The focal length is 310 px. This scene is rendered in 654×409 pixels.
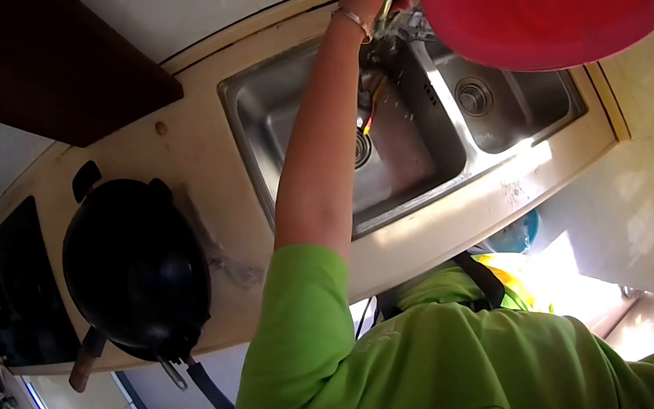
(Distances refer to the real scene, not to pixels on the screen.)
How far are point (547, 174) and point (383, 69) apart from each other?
449 millimetres

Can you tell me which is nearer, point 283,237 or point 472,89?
point 283,237

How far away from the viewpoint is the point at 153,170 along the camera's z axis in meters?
0.54

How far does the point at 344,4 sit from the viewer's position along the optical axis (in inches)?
11.26

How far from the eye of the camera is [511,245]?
0.99 metres

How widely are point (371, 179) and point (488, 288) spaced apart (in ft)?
1.38

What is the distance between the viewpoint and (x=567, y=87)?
50.2 cm

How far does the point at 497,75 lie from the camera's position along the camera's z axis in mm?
656

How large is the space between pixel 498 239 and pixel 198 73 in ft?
3.47

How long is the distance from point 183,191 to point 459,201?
0.49 meters

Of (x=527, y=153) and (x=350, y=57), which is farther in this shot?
(x=527, y=153)

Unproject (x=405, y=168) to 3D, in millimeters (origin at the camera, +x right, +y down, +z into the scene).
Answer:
(184, -84, 718)

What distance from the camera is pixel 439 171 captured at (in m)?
0.71

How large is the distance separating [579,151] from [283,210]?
0.62m

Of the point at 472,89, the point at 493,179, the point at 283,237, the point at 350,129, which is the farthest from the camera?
the point at 472,89

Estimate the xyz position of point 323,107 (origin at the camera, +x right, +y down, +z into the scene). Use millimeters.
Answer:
(-4, -93, 293)

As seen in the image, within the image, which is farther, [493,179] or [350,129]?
[493,179]

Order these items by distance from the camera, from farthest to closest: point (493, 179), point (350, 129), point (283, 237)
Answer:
point (493, 179)
point (350, 129)
point (283, 237)

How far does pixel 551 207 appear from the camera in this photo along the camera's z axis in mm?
927

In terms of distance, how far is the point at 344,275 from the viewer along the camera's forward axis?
0.25 metres

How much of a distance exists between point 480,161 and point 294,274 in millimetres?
451

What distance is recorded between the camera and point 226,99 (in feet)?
1.83

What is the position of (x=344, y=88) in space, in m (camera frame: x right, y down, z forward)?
(0.017, -0.117, 0.303)
